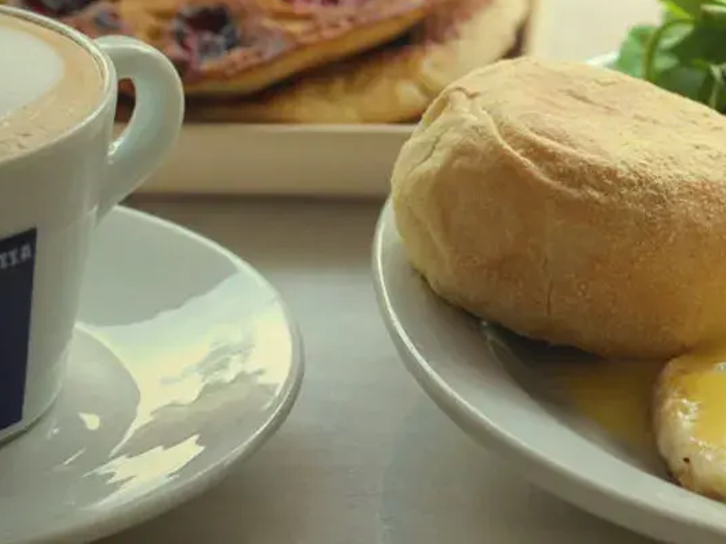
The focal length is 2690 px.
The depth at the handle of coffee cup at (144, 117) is 0.555 m.
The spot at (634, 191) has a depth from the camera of 0.519 m.
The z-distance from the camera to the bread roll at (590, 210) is 0.516 m.
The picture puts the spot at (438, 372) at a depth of 0.500 m.
